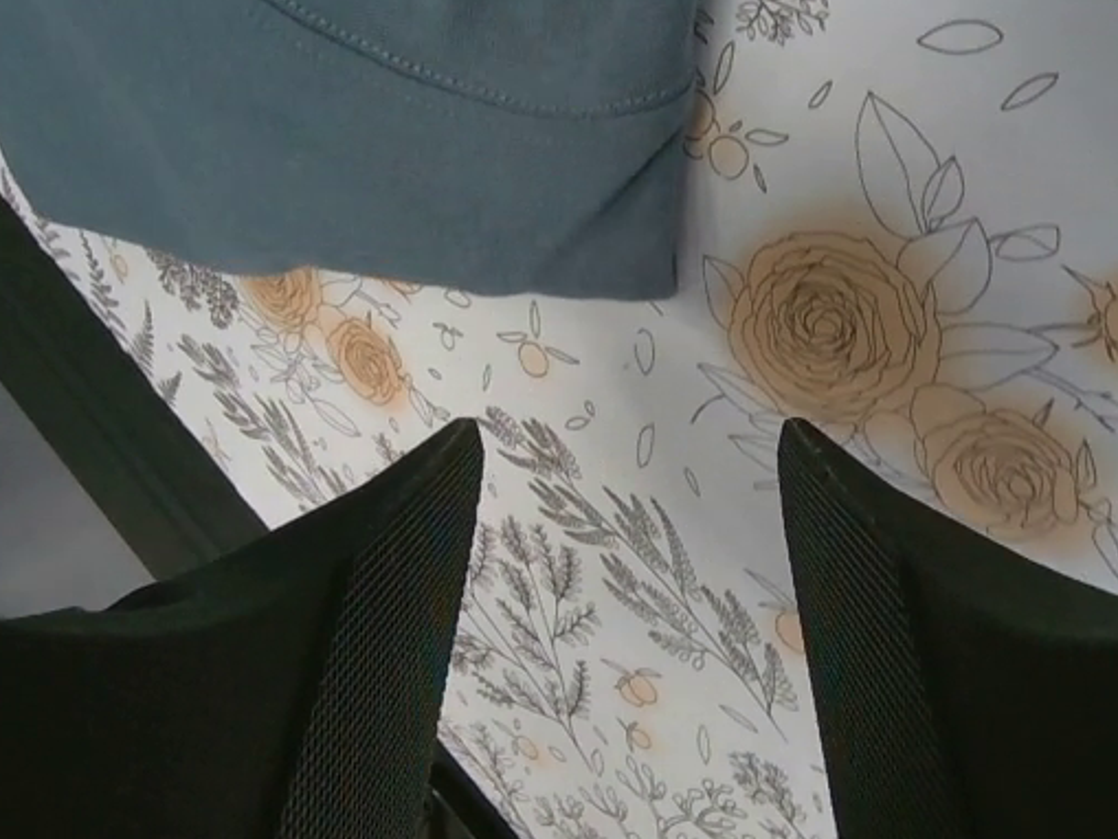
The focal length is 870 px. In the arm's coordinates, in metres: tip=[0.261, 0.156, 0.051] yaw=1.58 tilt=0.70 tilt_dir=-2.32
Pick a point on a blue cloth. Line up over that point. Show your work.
Blue cloth: pixel (367, 31)
Where the gripper would land: (727, 354)
Error right in the picture ≈ -0.065 m
Error up in the picture ≈ 0.063 m
Picture right, in the arm's axes = (cos(yaw), sin(yaw)) = (cos(1.58), sin(1.58)) = (-0.009, 1.000)
Picture up, in the arm's axes = (-sin(yaw), cos(yaw)) = (-1.000, -0.009)
Move = error right * picture right + error up * picture up = -0.065 * (-0.009, 1.000) + 0.063 * (-1.000, -0.009) = (-0.062, -0.066) m
New position = tip + move = (0.261, 0.156) + (-0.062, -0.066) = (0.199, 0.090) m
Distance to move = sqrt((-0.062)^2 + (-0.066)^2) = 0.091 m
Lined up to begin with (within 0.02 m)? 0.091 >= 0.02, so no
